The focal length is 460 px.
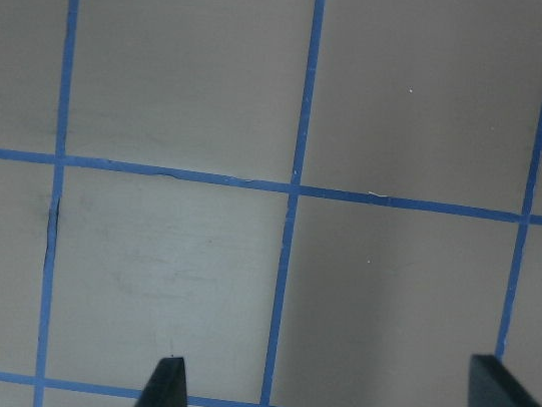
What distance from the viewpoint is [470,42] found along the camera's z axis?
45.5 cm

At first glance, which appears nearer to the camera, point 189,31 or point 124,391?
point 189,31

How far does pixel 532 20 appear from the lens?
17.73 inches

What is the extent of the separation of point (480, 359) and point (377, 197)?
1.128 feet

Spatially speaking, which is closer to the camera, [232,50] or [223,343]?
[232,50]

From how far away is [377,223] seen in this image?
477mm

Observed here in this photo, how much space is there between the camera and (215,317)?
0.493 m

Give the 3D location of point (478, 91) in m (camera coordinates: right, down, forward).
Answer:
(0.210, -0.113, 0.460)

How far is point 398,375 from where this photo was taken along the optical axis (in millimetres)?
493

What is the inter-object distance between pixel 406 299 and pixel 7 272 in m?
0.418

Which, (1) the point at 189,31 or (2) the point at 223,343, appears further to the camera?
(2) the point at 223,343

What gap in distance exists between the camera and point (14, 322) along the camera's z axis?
500mm

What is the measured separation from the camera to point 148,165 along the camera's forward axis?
0.478m

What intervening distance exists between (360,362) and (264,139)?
0.840 ft

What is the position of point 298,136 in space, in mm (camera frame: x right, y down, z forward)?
(28, -68, 470)

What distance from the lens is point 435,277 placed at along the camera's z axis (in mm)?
481

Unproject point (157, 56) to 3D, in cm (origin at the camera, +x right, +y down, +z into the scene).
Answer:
(-11.3, -14.7, 46.6)

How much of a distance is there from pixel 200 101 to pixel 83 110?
0.389ft

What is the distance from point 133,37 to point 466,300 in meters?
0.435

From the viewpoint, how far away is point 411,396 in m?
0.495

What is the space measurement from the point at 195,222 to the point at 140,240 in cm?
6.0
